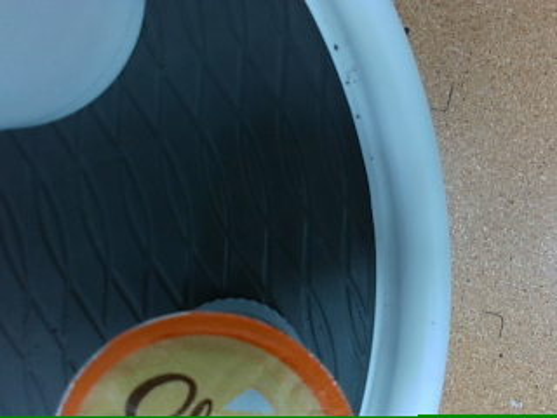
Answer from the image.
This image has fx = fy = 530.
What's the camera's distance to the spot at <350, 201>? About 13.0 centimetres.
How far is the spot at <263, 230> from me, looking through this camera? Depth: 13.0 centimetres.
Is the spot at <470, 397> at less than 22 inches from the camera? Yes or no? Yes.
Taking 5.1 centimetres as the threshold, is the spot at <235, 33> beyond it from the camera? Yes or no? Yes.
